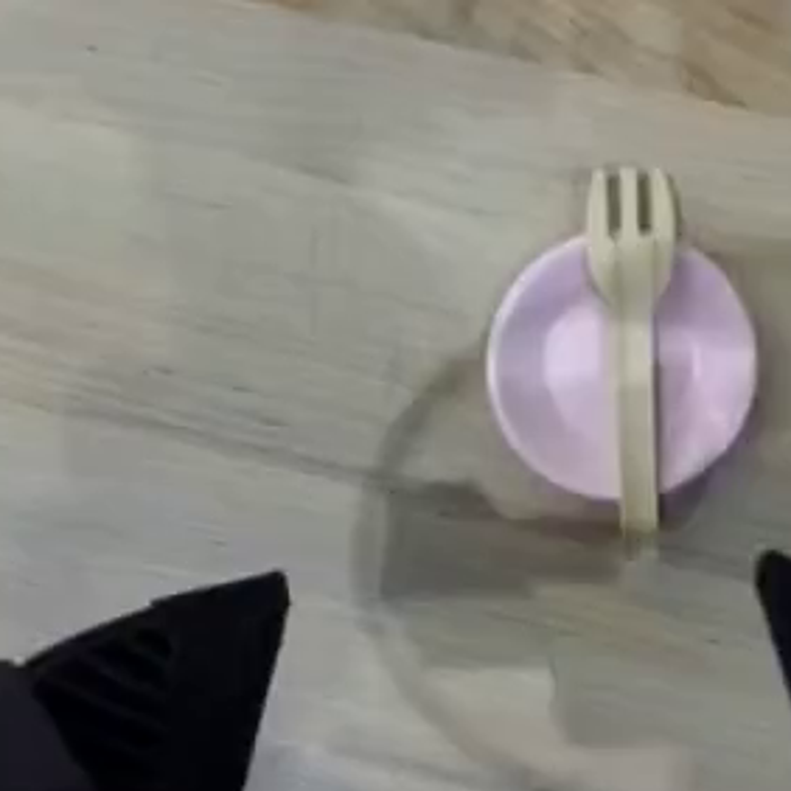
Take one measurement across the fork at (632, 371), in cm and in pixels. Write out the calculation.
Real size ≈ 11.7 cm
Endpoints: (632, 166), (632, 556)
Size in the image = 556 - 166 = 390 px
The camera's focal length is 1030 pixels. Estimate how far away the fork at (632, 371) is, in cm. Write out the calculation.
Distance from the camera = focal length · real size / size in the image = 1030 · 11.7 / 390 = 30.9 cm
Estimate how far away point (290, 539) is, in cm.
33.0
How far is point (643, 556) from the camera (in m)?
0.321
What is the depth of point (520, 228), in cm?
30.9
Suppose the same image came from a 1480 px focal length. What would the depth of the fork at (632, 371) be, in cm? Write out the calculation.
Distance from the camera = focal length · real size / size in the image = 1480 · 11.7 / 390 = 44.4 cm
